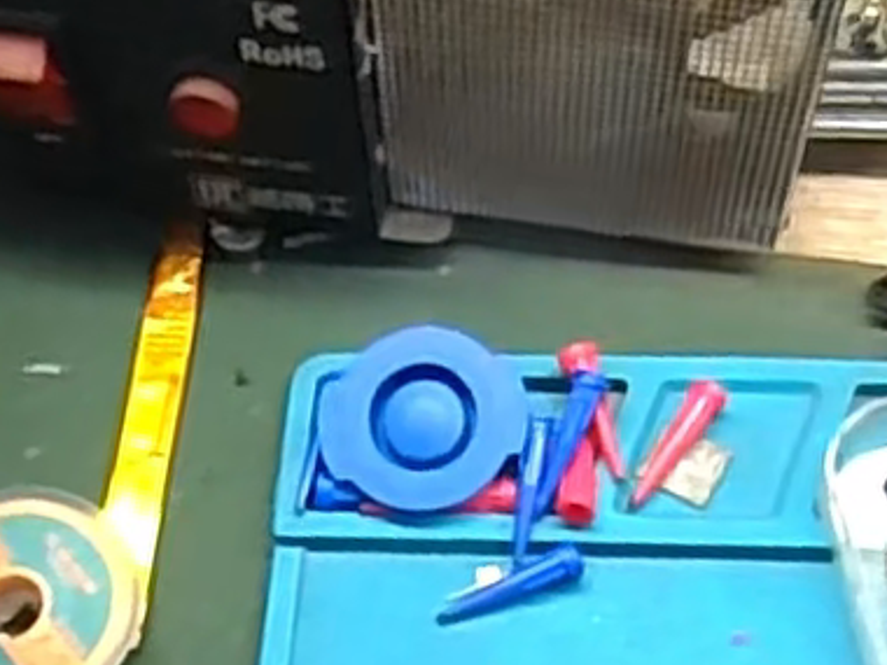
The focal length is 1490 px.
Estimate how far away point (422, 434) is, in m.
0.273
